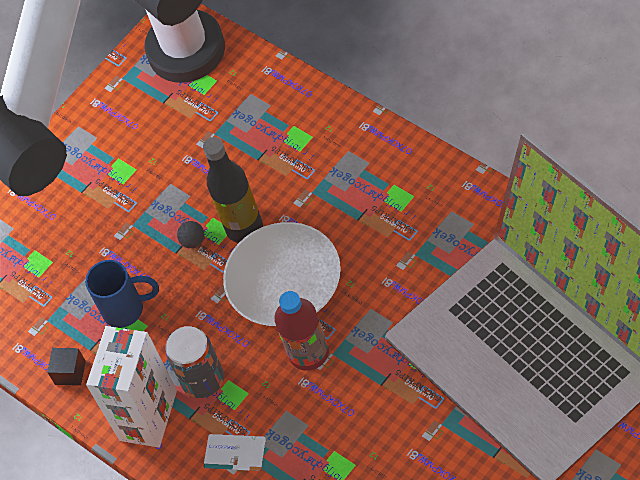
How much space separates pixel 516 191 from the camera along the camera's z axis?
289.6 cm

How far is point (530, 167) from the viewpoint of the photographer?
2849mm

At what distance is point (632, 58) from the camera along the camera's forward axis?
4.067 meters

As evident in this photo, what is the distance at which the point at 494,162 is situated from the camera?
3995 mm

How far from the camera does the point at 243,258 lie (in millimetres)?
3025

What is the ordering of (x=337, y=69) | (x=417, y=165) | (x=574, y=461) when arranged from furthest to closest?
(x=337, y=69)
(x=417, y=165)
(x=574, y=461)

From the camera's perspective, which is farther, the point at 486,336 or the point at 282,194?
the point at 282,194

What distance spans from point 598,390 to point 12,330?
903 mm

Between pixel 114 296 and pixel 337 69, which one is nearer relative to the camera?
pixel 114 296

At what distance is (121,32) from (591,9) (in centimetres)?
101.6

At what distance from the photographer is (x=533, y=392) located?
9.328ft

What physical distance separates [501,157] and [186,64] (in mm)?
983

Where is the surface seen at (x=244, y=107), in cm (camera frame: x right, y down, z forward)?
(-12.2, -21.4, 319.6)

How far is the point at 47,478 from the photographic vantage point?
379.9 cm

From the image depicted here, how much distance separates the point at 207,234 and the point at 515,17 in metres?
1.314

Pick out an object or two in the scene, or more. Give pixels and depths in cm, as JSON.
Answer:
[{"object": "mug", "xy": [117, 293], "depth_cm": 294.4}]

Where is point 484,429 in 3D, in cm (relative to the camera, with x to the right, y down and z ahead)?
(23.5, 27.0, 282.8)

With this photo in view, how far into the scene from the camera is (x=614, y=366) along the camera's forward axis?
2842 mm
